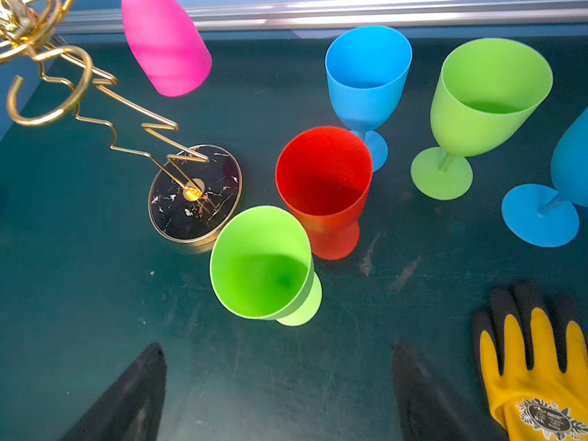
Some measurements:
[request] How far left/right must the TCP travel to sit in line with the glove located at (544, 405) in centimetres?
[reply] 23.7 cm to the right.
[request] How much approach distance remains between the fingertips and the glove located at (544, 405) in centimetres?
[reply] 8.4 cm.
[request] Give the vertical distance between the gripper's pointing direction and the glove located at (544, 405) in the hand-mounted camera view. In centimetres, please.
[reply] 18.5 cm down.
